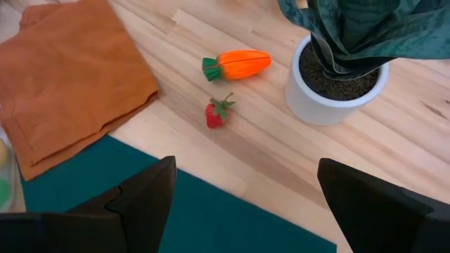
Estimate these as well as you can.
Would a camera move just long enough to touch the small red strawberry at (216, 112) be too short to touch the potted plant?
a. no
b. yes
a
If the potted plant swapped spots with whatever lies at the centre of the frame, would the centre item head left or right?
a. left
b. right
b
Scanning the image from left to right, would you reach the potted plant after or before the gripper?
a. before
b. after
b
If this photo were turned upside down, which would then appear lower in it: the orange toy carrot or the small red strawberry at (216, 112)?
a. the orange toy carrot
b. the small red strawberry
a
